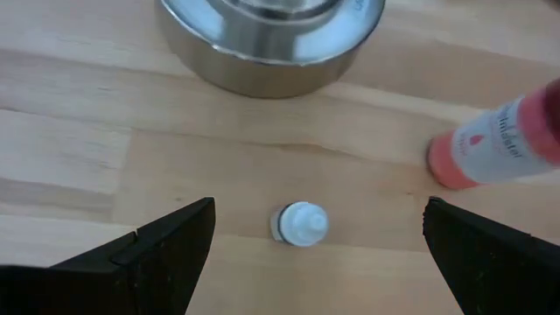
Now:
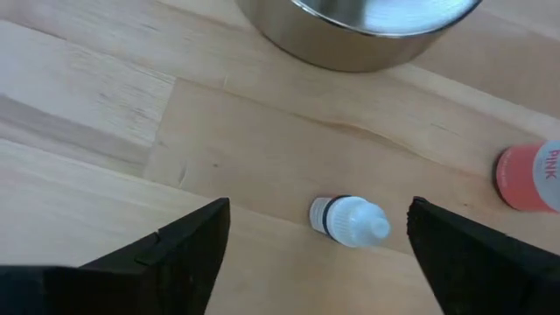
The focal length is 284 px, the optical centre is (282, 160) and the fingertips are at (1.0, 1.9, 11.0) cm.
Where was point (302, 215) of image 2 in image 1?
[265, 229]
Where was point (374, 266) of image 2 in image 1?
[333, 262]
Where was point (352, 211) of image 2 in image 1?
[295, 213]
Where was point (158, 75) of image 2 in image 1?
[115, 129]
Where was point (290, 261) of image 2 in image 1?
[261, 273]
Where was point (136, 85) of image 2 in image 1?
[96, 141]
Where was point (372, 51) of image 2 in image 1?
[302, 77]
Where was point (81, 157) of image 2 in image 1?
[52, 214]
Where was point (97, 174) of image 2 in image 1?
[68, 227]
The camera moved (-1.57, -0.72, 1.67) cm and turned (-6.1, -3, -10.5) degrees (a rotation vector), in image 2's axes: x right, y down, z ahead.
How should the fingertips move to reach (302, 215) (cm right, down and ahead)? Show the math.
Same point in image 1: (265, 229)
Lens distortion: small
With the camera's turn undone = (265, 229) rotated by (6.1, 3, 10.5) degrees = (271, 195)
Shift in x = 271 - 302 = -31 px
Pixels from centre = 271 - 282 = -11 px
Depth = (focal length * move right - pixels from centre * move ahead) / shift = (284 * (-1.57) - (-11) * 1.67) / (-31) = (-445.88 - (-18.37)) / (-31) = -427.51 / (-31) = 13.8 cm
Right of the camera = (x - centre x) * depth / focal length = (302 - 282) * 13.8 / 284 = 1.0 cm
Down from the camera = (y - centre y) * depth / focal length = (215 - 160) * 13.8 / 284 = 2.7 cm
From the fingertips = (right, down, depth) - fingertips = (1.0, 2.7, 13.8) - (1.0, 1.9, 11.0) = (0.0, 0.8, 2.8) cm
Would the fingertips close on that exact spot? no
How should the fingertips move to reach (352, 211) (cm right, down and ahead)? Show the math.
Same point in image 1: (295, 213)
Lens distortion: small
With the camera's turn undone = (295, 213) rotated by (6.1, 3, 10.5) degrees = (303, 185)
Shift in x = 303 - 352 = -49 px
Pixels from centre = 303 - 282 = 21 px
Depth = (focal length * move right - pixels from centre * move ahead) / shift = (284 * (-1.57) - 21 * 1.67) / (-49) = (-445.88 - 35.07) / (-49) = -480.95 / (-49) = 9.8 cm
Right of the camera = (x - centre x) * depth / focal length = (352 - 282) * 9.8 / 284 = 2.4 cm
Down from the camera = (y - centre y) * depth / focal length = (211 - 160) * 9.8 / 284 = 1.8 cm
From the fingertips = (right, down, depth) - fingertips = (2.4, 1.8, 9.8) - (1.0, 1.9, 11.0) = (1.4, -0.1, -1.2) cm
Would the fingertips close on that exact spot? yes
